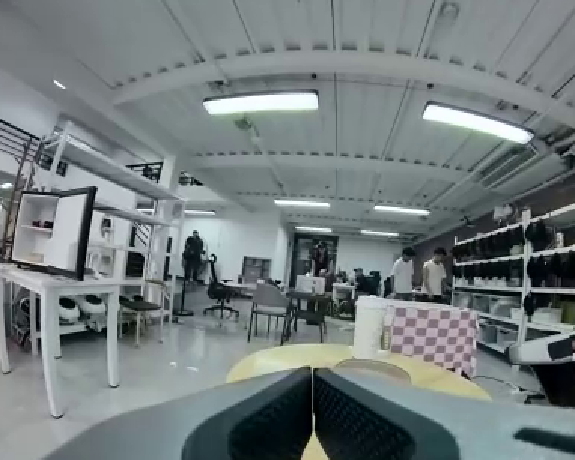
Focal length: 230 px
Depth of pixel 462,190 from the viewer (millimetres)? approximately 3614mm
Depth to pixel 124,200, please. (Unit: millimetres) approximately 4859mm
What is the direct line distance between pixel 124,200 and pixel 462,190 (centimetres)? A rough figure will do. approximately 725cm
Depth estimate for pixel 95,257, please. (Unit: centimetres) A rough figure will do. approximately 429cm
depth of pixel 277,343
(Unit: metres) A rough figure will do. approximately 2.66m
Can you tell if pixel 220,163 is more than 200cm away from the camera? yes
